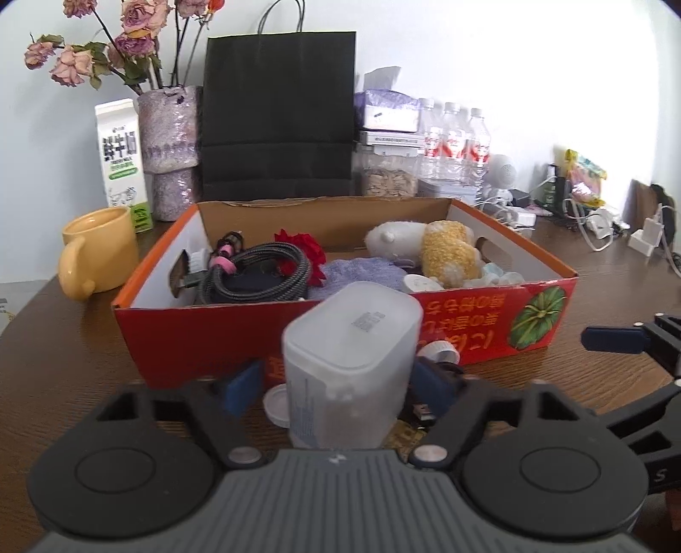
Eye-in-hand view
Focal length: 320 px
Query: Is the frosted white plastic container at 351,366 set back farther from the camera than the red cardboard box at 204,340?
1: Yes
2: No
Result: 2
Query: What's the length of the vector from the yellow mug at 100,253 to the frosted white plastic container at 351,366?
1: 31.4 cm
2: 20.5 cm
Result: 1
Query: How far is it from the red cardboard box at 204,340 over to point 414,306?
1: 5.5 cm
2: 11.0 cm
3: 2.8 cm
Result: 2
